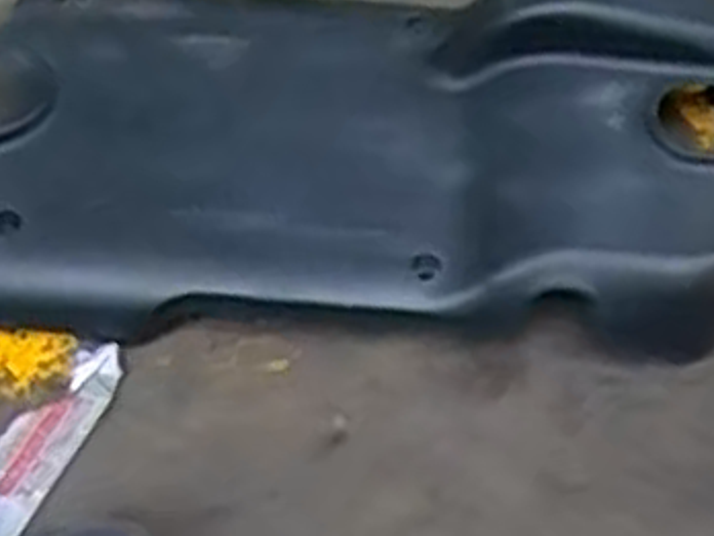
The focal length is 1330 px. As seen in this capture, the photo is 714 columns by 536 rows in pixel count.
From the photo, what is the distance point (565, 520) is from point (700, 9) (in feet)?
1.030

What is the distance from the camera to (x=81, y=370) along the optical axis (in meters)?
0.795

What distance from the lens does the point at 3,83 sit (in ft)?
2.778

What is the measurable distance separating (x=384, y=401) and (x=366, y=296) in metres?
0.066

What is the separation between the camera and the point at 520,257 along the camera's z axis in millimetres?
757

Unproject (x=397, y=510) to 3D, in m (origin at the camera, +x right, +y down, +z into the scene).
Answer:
(0.023, 0.139, 0.760)

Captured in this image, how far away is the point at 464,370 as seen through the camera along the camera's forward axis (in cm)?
79.7

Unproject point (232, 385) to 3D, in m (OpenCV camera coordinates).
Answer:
(-0.074, 0.070, 0.796)

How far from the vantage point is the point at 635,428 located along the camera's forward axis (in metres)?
0.777

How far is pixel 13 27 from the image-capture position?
85.1cm

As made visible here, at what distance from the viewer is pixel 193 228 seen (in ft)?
2.633

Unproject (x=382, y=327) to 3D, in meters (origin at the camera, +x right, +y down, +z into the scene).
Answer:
(0.016, 0.036, 0.811)

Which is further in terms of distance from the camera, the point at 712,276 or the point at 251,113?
the point at 251,113

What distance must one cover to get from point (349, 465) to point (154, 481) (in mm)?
111

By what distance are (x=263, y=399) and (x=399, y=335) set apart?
0.295ft

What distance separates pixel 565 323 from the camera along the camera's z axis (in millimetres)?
811

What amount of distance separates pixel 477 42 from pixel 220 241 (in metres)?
0.197

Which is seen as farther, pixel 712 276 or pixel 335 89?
pixel 335 89

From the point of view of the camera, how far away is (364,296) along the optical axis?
2.546ft
